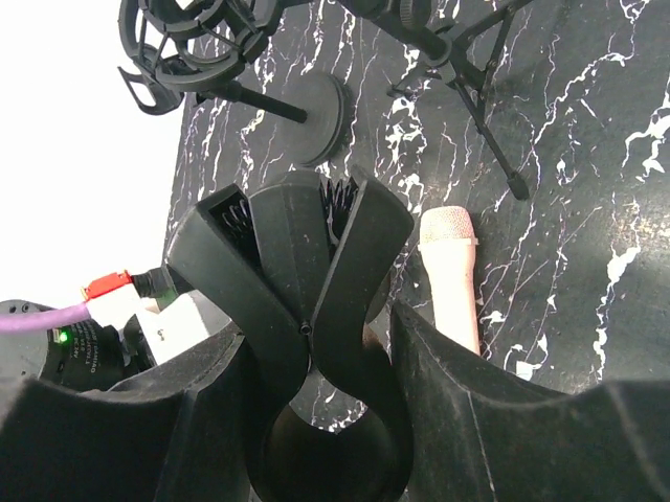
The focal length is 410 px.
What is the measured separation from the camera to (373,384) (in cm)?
11.2

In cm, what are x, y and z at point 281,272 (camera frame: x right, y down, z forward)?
(-1.4, 0.4, 10.6)

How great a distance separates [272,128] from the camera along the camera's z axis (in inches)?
22.28

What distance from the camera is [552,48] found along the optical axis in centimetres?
32.1

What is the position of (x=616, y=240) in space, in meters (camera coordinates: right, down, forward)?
(0.200, -0.011, 0.289)

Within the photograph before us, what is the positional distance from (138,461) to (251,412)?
5.5cm

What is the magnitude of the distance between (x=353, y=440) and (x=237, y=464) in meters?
0.05

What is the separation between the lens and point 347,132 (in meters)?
0.47

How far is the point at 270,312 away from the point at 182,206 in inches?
27.57

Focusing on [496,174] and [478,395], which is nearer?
[478,395]

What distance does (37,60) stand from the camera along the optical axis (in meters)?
0.63

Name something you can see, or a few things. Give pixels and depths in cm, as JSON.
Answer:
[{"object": "round-based stand", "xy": [314, 105], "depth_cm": 48.3}]

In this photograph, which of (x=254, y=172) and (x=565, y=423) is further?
(x=254, y=172)

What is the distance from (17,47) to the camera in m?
0.61

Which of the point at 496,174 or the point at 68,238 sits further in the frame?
the point at 68,238

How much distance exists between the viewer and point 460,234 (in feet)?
1.09

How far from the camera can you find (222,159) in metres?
0.66

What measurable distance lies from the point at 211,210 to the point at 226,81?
15.3cm
